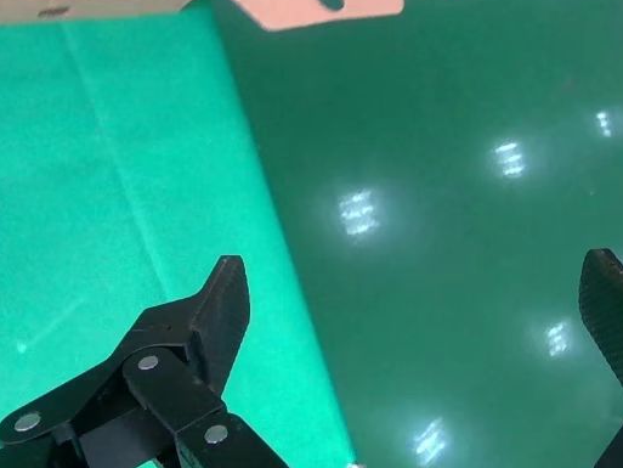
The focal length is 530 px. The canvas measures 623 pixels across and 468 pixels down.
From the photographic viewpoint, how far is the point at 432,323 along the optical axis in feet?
1.664

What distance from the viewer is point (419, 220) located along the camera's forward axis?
0.500 metres

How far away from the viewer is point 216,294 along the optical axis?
12.9 centimetres

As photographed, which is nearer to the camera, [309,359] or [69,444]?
[69,444]

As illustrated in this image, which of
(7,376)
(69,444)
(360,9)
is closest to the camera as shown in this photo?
(69,444)

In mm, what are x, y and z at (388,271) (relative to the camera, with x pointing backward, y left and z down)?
(-482, -71, 35)

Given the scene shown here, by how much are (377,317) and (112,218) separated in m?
0.234

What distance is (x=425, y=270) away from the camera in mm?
503

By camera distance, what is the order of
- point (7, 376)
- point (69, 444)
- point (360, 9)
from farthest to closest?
point (360, 9), point (7, 376), point (69, 444)

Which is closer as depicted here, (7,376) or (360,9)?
(7,376)

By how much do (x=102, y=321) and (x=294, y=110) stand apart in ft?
0.694

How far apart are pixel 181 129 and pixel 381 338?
246mm

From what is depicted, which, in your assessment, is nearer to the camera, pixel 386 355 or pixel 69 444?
pixel 69 444

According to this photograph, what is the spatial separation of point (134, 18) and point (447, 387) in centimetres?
41.8

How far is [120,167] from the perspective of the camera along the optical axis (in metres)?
0.375

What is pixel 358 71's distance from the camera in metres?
0.462

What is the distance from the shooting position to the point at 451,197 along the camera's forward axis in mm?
520

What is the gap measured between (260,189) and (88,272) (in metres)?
0.136

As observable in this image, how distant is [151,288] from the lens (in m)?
0.382

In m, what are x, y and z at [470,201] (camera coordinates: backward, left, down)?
(-0.532, -0.165, -0.034)

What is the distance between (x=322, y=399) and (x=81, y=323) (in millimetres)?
196

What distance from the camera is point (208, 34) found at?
16.11 inches

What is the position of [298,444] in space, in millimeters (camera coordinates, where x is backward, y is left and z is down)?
(-435, 10, 172)
